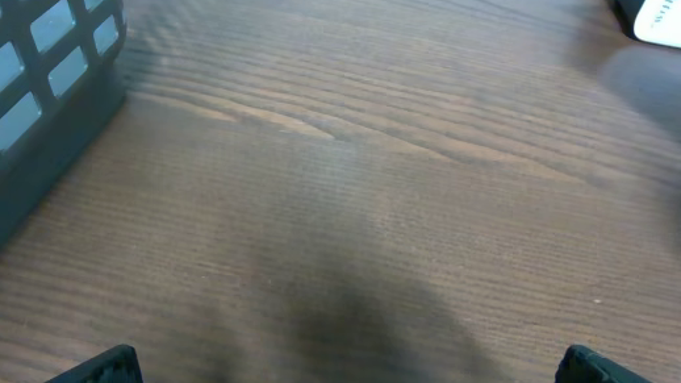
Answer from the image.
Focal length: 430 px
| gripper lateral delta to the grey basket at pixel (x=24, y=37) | 12 centimetres to the left |
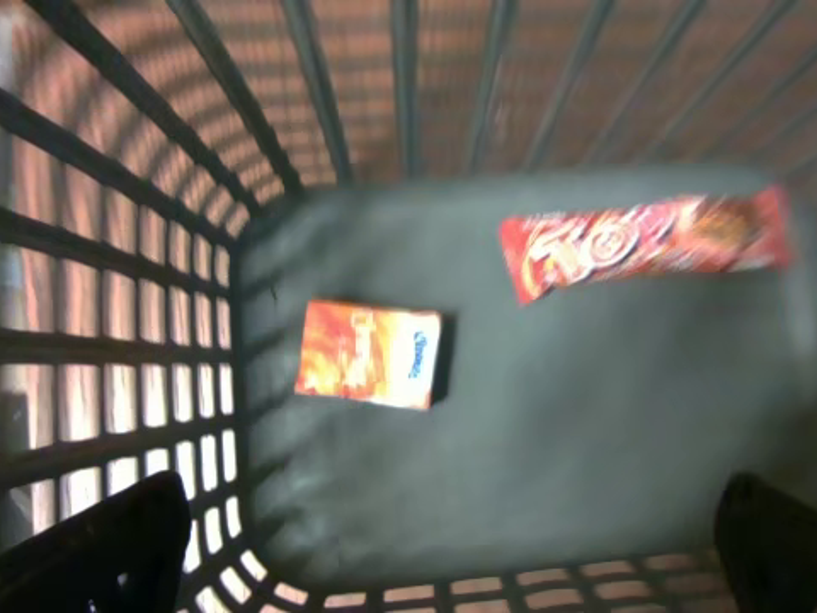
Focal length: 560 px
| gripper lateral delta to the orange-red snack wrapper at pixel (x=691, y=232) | 15 centimetres to the right |
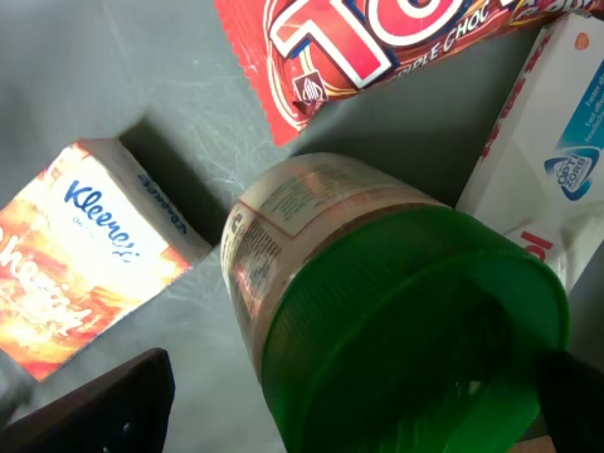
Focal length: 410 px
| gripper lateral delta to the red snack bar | 1 centimetre to the left |
